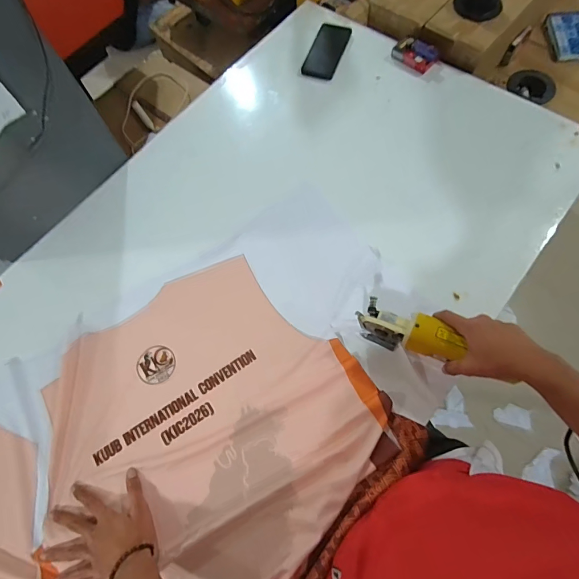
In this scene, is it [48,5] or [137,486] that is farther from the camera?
[48,5]

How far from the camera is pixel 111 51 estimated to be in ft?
6.631

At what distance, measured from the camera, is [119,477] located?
0.595m

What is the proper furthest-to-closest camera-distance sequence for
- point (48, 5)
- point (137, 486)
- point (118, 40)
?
point (118, 40), point (48, 5), point (137, 486)

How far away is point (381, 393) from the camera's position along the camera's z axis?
0.600m

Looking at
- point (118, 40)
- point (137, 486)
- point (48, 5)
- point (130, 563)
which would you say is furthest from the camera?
point (118, 40)

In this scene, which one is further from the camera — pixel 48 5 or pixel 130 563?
pixel 48 5

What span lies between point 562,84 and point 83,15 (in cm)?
118.8

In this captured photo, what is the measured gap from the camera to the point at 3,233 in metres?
0.676

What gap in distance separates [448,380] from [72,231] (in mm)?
766

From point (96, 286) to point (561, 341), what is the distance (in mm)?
1683

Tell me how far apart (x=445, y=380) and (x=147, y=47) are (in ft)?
7.675

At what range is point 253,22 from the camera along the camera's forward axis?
3.572ft

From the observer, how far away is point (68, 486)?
0.593 meters

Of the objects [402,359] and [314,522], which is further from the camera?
[402,359]

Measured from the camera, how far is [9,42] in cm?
52.3

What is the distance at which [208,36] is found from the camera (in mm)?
1193

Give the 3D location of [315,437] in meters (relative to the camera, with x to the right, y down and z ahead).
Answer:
(0.042, 0.242, 0.603)

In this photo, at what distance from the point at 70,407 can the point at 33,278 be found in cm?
26.3

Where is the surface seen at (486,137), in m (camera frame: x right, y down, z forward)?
(0.421, -0.325, 0.789)

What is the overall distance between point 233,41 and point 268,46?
316mm

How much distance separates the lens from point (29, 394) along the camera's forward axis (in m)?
0.641

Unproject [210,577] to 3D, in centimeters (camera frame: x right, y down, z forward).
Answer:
(-11.5, 42.0, 54.1)
